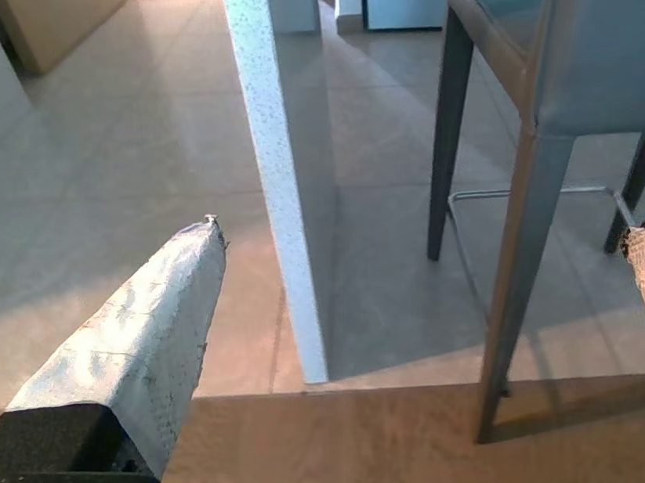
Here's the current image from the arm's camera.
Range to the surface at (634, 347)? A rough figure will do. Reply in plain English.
The surface at (634, 347) is at a depth of 0.87 m.
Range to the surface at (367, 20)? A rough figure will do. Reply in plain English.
The surface at (367, 20) is at a depth of 2.15 m.
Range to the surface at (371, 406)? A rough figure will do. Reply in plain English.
The surface at (371, 406) is at a depth of 0.84 m.
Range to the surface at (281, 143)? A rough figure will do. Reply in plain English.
The surface at (281, 143) is at a depth of 0.58 m.
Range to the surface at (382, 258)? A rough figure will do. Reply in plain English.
The surface at (382, 258) is at a depth of 1.12 m.
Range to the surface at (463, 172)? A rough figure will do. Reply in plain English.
The surface at (463, 172) is at a depth of 1.35 m.
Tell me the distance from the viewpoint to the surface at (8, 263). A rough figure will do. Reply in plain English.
From the lens, the surface at (8, 263) is about 1.22 m away.
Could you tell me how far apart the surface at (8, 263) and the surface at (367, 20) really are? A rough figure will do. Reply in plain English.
The distance separating the surface at (8, 263) and the surface at (367, 20) is roughly 1.62 m.
